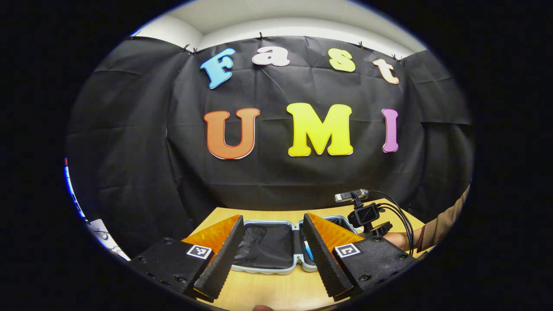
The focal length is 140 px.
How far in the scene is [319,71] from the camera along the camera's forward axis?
60.2cm

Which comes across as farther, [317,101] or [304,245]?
[317,101]

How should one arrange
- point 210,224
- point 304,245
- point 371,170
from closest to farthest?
1. point 304,245
2. point 210,224
3. point 371,170

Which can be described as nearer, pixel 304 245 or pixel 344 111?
pixel 304 245

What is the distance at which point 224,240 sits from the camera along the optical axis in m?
0.086

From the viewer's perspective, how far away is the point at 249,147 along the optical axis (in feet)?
2.181

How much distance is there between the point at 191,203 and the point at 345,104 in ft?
3.616

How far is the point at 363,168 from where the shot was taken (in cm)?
63.7

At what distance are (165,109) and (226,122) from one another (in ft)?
1.366

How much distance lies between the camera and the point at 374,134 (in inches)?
24.15

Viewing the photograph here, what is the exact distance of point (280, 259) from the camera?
0.313 metres

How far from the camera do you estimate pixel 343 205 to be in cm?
67.7

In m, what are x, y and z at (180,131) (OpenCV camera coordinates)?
(-0.534, -0.158, 0.619)

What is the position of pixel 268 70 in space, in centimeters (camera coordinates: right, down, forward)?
(-4.4, -54.5, 62.0)

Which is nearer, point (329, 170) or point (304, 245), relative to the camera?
point (304, 245)

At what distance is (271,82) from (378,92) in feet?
2.191

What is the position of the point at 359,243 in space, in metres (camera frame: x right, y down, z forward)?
(0.059, 0.069, 0.064)

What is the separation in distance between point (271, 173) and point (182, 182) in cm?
53.3

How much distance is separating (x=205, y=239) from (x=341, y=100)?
0.787 meters

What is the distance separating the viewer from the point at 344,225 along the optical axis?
45.9 cm

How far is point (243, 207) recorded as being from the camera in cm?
70.0

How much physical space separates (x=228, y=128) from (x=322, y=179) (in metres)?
0.567

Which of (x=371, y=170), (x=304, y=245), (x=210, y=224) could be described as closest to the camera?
(x=304, y=245)
